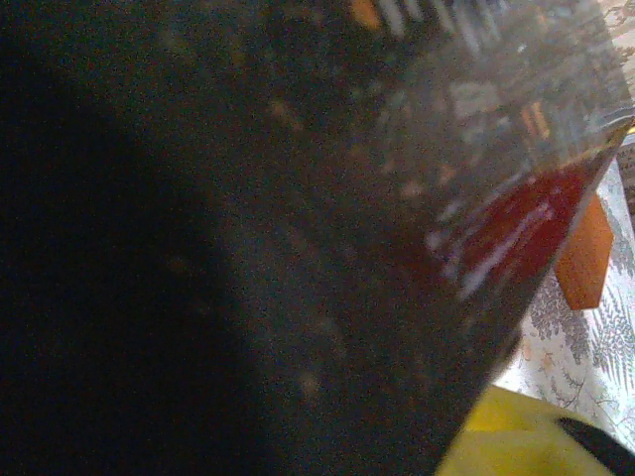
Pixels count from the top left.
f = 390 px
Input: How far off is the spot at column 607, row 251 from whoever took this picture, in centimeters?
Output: 32.4
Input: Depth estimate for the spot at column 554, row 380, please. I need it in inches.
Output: 9.5
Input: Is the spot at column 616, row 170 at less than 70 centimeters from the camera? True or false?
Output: true
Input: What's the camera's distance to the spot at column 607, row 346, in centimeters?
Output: 32.9
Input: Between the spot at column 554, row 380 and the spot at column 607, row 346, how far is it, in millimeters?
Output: 133
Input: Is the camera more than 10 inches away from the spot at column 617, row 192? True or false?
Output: true
